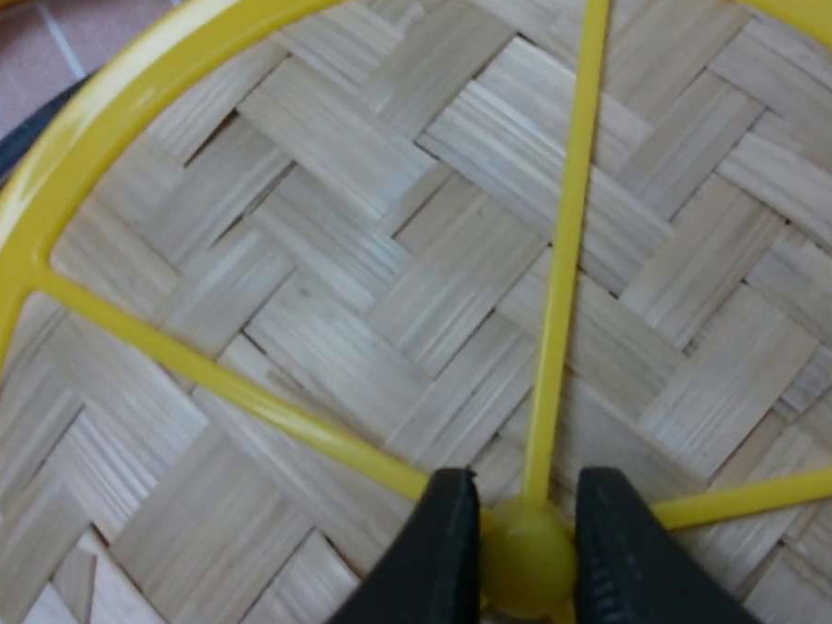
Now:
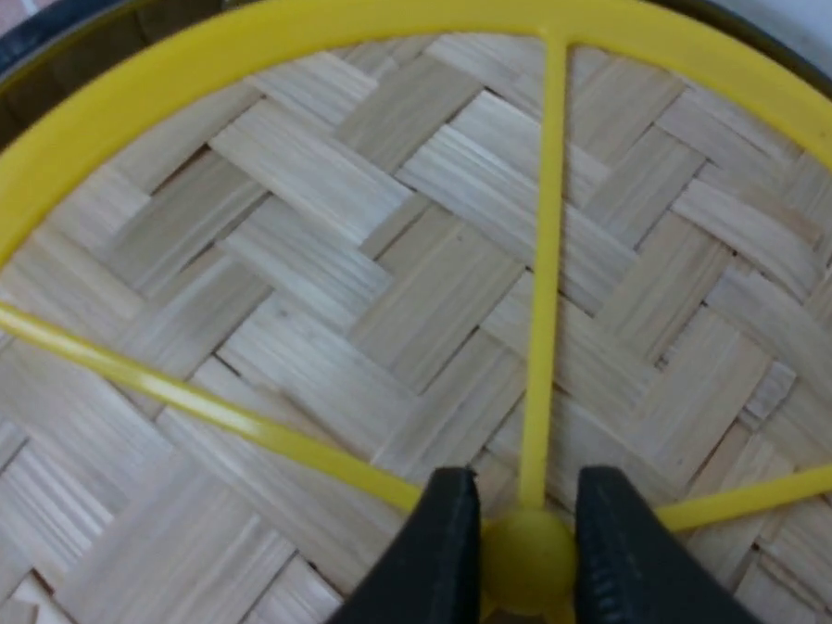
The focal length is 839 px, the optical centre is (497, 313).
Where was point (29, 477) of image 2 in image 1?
[86, 440]
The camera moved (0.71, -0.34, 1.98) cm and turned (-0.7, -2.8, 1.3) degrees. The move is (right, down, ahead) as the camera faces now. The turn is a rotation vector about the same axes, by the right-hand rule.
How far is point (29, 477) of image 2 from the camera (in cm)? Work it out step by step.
Same point in image 1: (86, 440)
Lens distortion: small
Corrected for the turn = (86, 440) rotated by (0.7, 2.8, -1.3) degrees = (139, 435)
Parallax in x = 139 - 29 = 110 px
Pixels from centre = 139 - 497 = -358 px
Depth = (focal length * move right - pixels from centre * move ahead) / parallax = (839 * 0.71 - (-358) * 1.98) / 110 = (595.69 - (-708.84)) / 110 = 1304.53 / 110 = 11.9 cm
